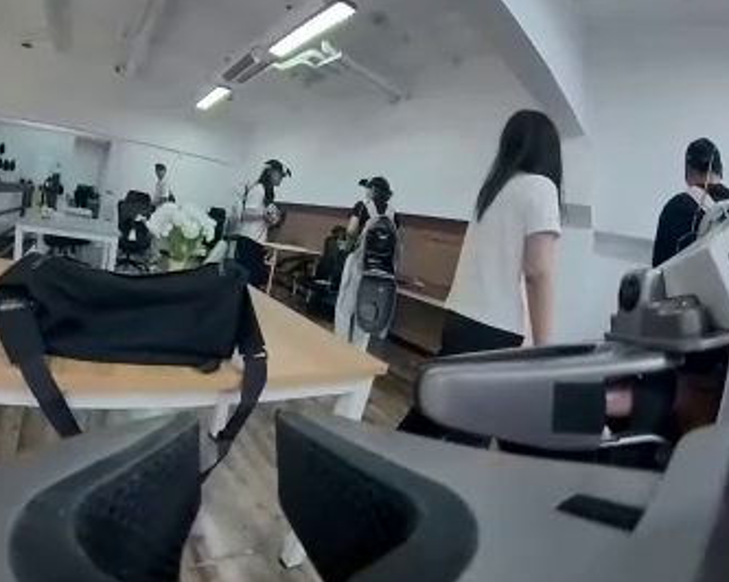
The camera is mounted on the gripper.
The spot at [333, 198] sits 14.1 ft from the camera.
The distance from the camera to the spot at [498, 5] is 3.8 ft.
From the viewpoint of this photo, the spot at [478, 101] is 10.1 ft away.
